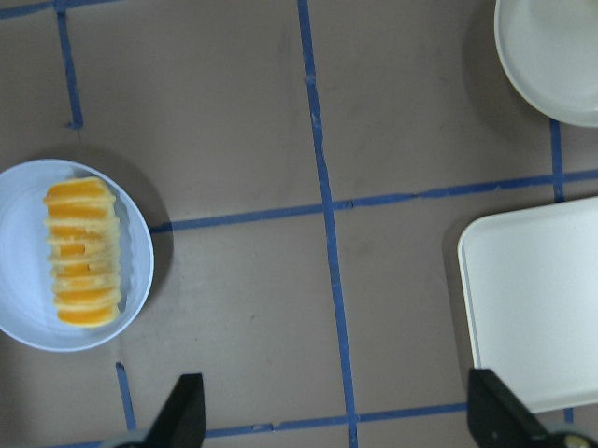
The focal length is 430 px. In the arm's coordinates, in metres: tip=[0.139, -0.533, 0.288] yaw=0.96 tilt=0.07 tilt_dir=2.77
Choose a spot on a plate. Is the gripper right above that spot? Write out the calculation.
Plate: at (28, 312)
Spot straight below the gripper: (320, 271)
Gap right in the image ≈ -0.309 m
Gap up in the image ≈ -0.037 m
Image right, in the arm's axes = (cos(yaw), sin(yaw)) = (cos(0.96), sin(0.96)) = (0.574, 0.819)
Image up, in the arm's axes = (-sin(yaw), cos(yaw)) = (-0.819, 0.574)
Move = gap right * image right + gap up * image up = -0.309 * (0.574, 0.819) + (-0.037) * (-0.819, 0.574) = (-0.147, -0.274) m
New position = tip + move = (0.139, -0.533) + (-0.147, -0.274) = (-0.008, -0.807) m
Distance to move = sqrt((-0.147)^2 + (-0.274)^2) = 0.311 m
Lined up (within 0.02 m)? 0.311 >= 0.02, so no
